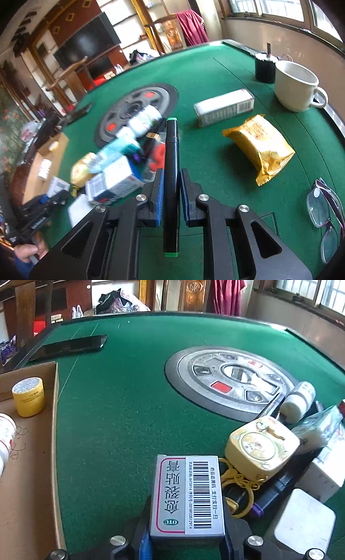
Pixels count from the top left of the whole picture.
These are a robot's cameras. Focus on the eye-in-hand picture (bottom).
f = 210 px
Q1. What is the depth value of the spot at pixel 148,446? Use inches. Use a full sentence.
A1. The spot at pixel 148,446 lies at roughly 7.3 inches from the camera.

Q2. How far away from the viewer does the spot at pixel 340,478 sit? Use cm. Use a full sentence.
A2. In this image, the depth of the spot at pixel 340,478 is roughly 12.2 centimeters.

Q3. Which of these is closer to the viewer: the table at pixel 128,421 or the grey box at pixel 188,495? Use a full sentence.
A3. Comparing the table at pixel 128,421 and the grey box at pixel 188,495, the smaller distance from the camera belongs to the grey box.

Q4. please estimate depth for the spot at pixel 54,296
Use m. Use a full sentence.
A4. In this image, the depth of the spot at pixel 54,296 is roughly 1.618 meters.

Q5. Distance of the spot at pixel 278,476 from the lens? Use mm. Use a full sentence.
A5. The spot at pixel 278,476 appears at a camera distance of 148 millimeters.

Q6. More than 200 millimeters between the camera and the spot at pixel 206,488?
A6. No

